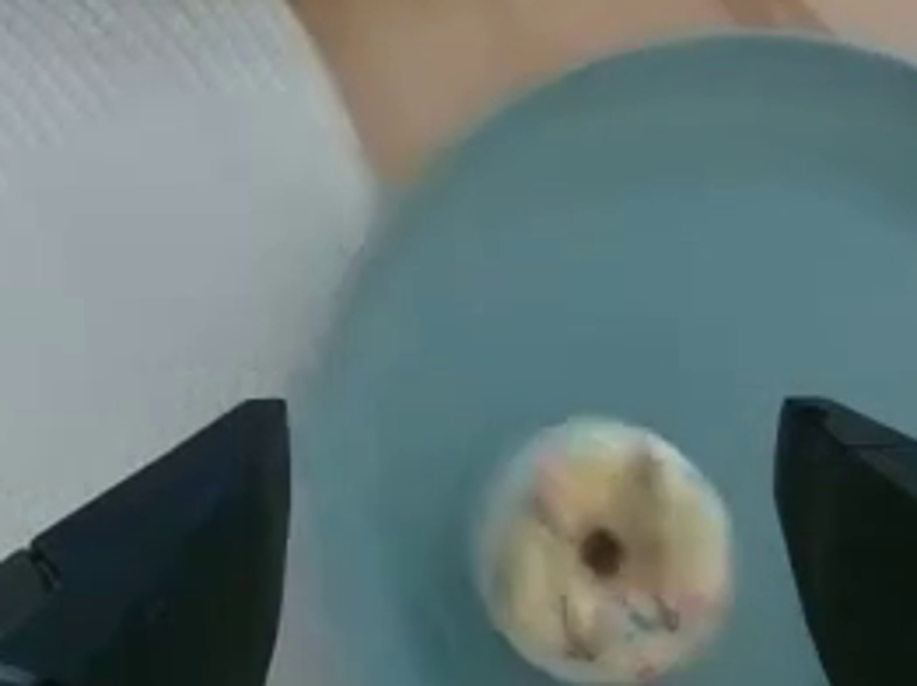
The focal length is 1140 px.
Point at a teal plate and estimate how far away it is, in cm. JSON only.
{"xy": [747, 222], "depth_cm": 24.9}
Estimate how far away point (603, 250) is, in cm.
24.7
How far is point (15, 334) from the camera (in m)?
0.247
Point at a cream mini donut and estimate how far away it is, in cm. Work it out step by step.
Position in the image: (607, 547)
Opposite edges: (605, 421), (605, 684)
Apparent size = 684 − 421 = 263 px
Real size ≈ 4.6 cm
Distance from the camera = focal length × real size ÷ apparent size = 1140 × 4.6 ÷ 263 = 19.9 cm
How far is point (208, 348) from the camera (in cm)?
24.5
